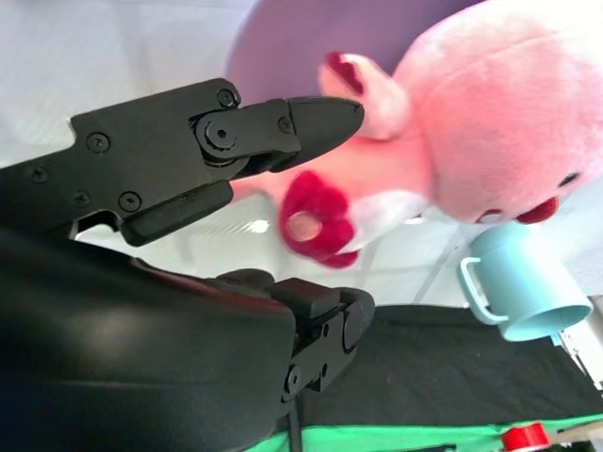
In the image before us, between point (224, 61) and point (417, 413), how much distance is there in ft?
2.400

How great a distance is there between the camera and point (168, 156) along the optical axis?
7.9 centimetres

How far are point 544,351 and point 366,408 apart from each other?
0.423 meters

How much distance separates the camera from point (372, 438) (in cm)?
72.9

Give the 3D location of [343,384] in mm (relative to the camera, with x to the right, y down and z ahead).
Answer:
(78, 308, 731)

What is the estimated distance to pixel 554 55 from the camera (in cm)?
13.4

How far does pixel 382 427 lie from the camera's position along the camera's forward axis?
0.703 meters

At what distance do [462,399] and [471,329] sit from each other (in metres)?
0.152

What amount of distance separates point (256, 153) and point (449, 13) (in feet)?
0.551

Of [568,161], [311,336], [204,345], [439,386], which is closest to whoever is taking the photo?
[204,345]

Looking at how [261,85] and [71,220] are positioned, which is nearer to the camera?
[71,220]

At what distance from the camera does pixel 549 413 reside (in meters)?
0.745

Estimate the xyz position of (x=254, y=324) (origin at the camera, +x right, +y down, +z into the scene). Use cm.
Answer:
(-1.0, 2.0, 7.7)

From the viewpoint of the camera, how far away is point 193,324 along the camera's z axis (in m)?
0.065

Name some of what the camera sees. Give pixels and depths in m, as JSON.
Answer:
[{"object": "doll", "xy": [490, 141], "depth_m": 0.149}]

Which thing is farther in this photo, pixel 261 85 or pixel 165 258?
pixel 165 258

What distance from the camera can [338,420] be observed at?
700 millimetres

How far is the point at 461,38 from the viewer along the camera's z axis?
146 millimetres
